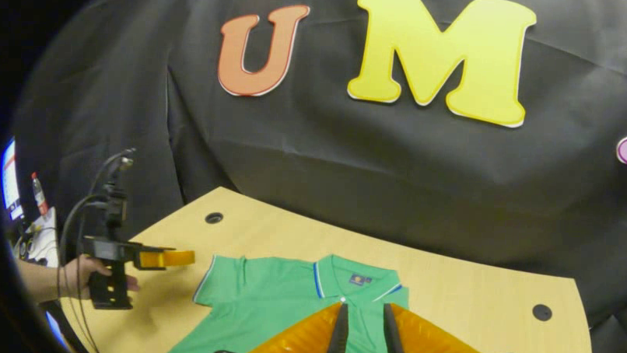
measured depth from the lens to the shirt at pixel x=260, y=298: 40 centimetres
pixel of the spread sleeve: x=222, y=282
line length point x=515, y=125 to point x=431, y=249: 38 centimetres
